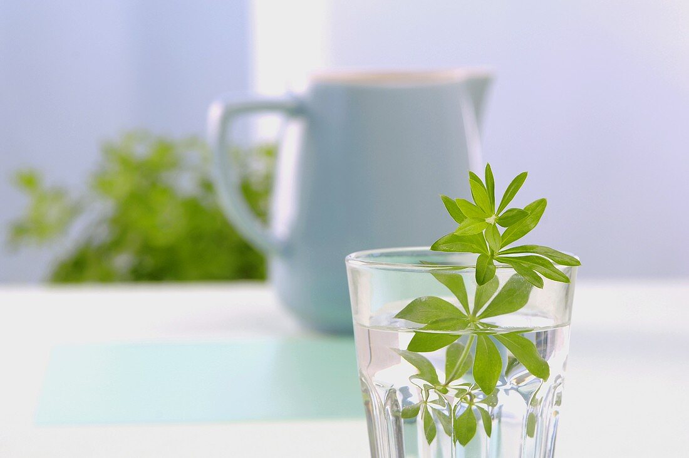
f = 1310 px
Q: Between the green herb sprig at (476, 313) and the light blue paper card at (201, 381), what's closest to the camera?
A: the green herb sprig
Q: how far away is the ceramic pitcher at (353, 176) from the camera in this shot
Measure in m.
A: 0.768 m
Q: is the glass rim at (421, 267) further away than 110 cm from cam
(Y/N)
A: N
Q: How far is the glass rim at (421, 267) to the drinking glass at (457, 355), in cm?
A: 3.4 cm
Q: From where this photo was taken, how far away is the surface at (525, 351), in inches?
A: 17.9 in
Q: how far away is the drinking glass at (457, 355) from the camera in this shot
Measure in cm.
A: 45.9 cm
